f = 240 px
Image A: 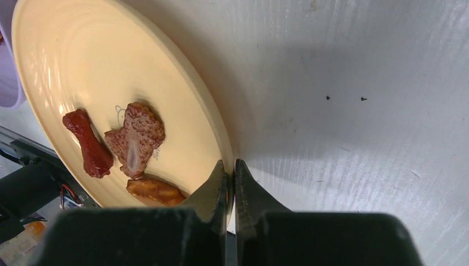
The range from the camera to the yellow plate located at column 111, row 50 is 16 cm.
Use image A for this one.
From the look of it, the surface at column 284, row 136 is 13 cm from the camera.
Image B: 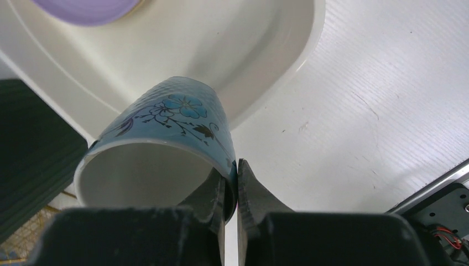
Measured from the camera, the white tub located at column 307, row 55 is 19 cm away.
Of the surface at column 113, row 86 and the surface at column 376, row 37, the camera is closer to the surface at column 376, row 37.
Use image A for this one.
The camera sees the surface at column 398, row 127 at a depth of 10 cm.
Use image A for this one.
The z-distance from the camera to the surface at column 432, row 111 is 9 cm.
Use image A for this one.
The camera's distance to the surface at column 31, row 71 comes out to 19 cm.
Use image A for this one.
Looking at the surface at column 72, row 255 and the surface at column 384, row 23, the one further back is the surface at column 384, row 23.
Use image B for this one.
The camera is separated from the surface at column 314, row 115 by 29 cm.
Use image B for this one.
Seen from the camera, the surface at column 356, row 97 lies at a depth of 27 cm.
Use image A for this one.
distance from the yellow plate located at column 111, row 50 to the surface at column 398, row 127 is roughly 17 cm
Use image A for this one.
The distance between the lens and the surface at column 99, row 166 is 21 cm.
